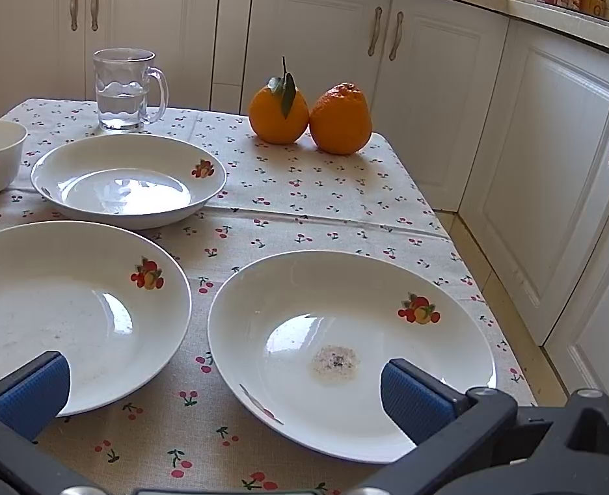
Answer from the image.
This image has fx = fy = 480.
From where this photo was taken, how far away is the spot at <426, 95>?
Answer: Approximately 136.3 centimetres.
closer one? the spot at <88, 127> / the spot at <315, 425>
Answer: I'd say the spot at <315, 425>.
Measure how far the spot at <277, 15> and the spot at <315, 425> are from each other.
Answer: Somewhere around 119.0 centimetres.
